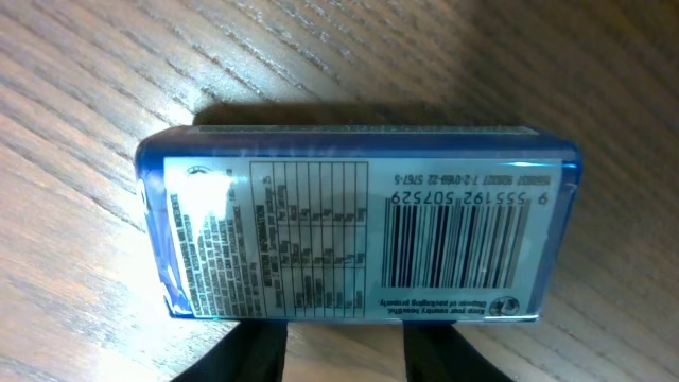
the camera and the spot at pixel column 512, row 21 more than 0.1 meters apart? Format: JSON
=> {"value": false}
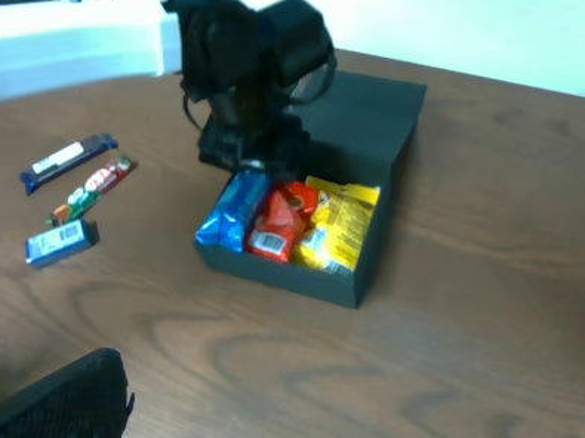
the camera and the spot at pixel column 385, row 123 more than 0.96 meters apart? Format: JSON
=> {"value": false}
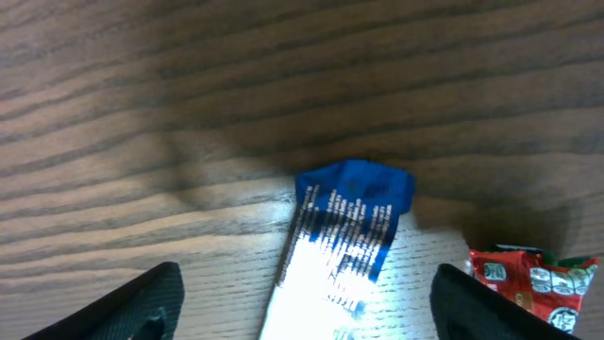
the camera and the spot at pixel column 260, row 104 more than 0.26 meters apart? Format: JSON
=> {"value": false}
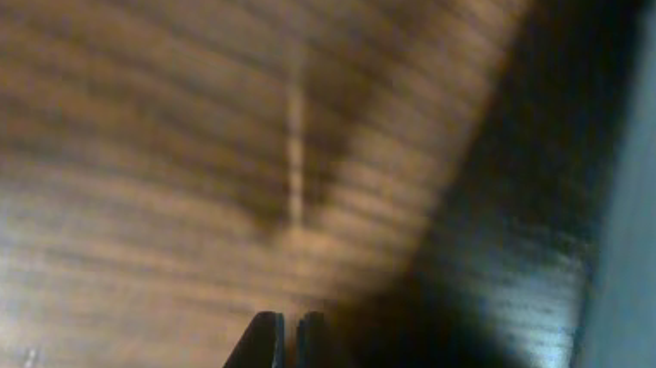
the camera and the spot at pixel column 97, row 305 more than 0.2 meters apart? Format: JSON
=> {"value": false}
